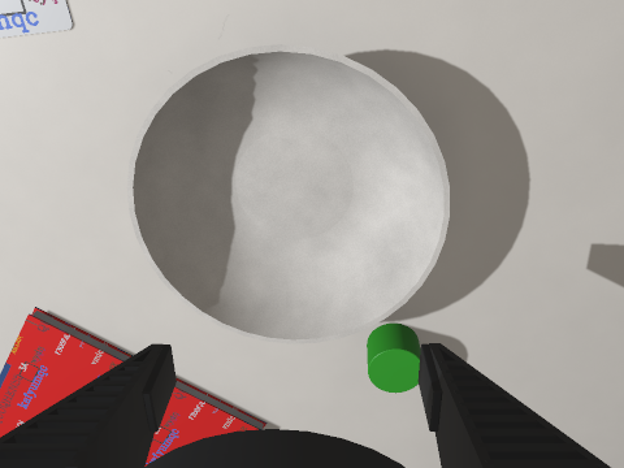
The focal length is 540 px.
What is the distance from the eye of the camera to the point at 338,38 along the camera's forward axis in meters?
0.276

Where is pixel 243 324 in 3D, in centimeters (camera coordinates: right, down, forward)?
(-3.9, 5.2, 31.1)

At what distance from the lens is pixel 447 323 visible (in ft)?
1.141

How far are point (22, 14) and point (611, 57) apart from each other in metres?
0.302

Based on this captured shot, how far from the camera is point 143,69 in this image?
0.290 meters

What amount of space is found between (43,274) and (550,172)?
1.040ft

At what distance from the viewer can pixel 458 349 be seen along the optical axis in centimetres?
35.6

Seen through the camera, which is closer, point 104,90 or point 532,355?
point 104,90

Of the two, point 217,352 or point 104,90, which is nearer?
point 104,90

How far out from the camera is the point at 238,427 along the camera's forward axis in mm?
387

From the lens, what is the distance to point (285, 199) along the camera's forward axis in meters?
0.313

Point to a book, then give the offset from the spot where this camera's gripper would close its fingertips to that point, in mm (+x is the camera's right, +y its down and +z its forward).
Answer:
(76,360), offset (-156, 46, 202)

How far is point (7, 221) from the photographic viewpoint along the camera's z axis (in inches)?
13.24

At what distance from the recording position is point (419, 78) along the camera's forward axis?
0.925 feet

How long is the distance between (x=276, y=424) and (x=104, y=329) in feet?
0.458

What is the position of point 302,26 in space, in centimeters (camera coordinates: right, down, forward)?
(-0.5, -10.5, 27.5)

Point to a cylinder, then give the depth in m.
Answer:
(393, 358), 0.329 m

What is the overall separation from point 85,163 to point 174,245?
7.3cm
